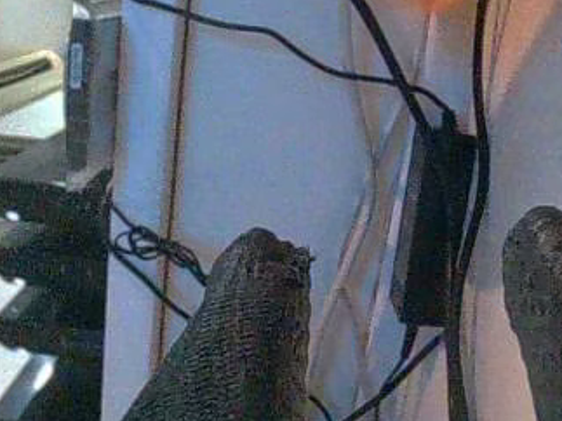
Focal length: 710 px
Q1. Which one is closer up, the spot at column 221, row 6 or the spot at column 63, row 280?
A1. the spot at column 221, row 6

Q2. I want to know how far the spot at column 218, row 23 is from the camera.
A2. 46.3 cm

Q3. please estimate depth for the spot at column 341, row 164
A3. 49.8 cm

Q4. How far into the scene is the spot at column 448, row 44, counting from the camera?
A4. 46.8 cm

